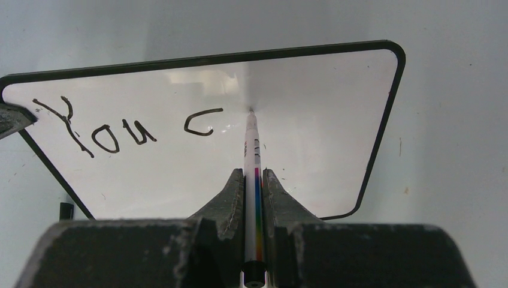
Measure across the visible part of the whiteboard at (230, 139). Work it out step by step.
Actual size ≈ 29.2 cm
Edge pixels: (40, 157), (384, 126)
Apparent size = sqrt((384 - 40)^2 + (157 - 126)^2) = 345 px
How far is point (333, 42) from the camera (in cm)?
35.8
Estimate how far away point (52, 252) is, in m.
0.03
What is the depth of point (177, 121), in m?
0.20
